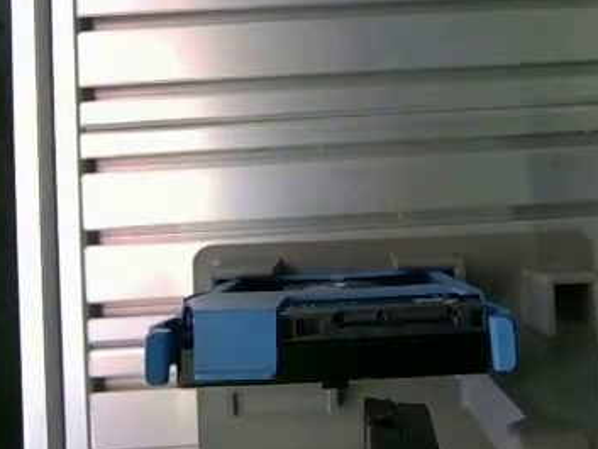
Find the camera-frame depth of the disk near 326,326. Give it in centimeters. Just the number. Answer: 21.8
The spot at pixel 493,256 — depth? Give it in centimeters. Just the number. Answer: 36.1
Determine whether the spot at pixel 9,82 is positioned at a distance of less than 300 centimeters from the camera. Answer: yep
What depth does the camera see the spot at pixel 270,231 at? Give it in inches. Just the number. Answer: 14.7
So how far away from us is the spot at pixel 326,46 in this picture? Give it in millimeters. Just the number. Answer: 370
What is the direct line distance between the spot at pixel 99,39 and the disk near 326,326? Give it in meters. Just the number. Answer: 0.242
